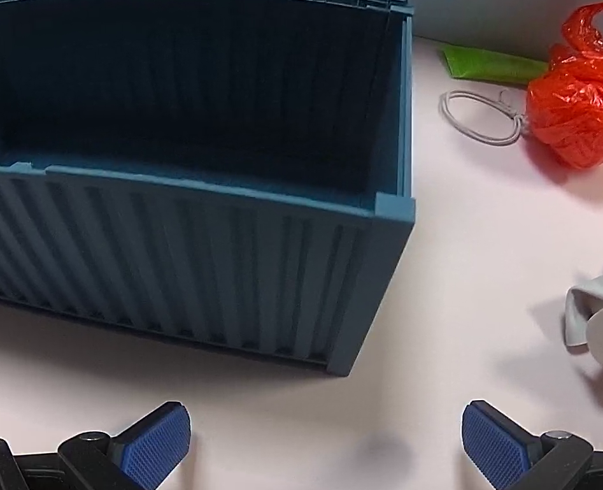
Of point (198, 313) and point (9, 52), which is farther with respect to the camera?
point (9, 52)

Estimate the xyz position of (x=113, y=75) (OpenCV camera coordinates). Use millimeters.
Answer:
(-91, -83, 208)

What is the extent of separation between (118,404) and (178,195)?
0.10 meters

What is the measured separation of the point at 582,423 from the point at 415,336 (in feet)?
0.28

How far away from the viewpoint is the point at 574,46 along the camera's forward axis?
26.0 centimetres

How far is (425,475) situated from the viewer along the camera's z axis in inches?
6.20

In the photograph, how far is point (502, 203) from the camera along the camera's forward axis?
241 mm

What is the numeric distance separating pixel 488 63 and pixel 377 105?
0.17m

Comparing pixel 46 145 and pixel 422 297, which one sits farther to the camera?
pixel 46 145

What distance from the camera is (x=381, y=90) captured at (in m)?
0.19

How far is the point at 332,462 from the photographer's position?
159 mm

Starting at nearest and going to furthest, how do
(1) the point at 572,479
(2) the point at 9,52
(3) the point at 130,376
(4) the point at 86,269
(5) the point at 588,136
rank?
(1) the point at 572,479, (4) the point at 86,269, (3) the point at 130,376, (2) the point at 9,52, (5) the point at 588,136

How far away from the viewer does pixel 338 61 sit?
0.621ft

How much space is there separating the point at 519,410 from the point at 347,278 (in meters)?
0.11

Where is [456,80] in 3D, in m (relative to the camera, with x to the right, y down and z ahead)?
(0.105, -0.117, 0.306)

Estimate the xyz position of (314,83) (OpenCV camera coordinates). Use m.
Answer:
(0.005, -0.071, 0.200)

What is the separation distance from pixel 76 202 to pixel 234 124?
121 mm

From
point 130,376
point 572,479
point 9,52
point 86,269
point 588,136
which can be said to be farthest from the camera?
point 588,136

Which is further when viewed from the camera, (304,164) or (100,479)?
(304,164)

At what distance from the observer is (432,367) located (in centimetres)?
18.3

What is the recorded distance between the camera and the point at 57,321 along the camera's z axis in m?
0.18

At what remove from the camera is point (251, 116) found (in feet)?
0.72

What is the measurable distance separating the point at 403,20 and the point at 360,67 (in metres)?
0.03
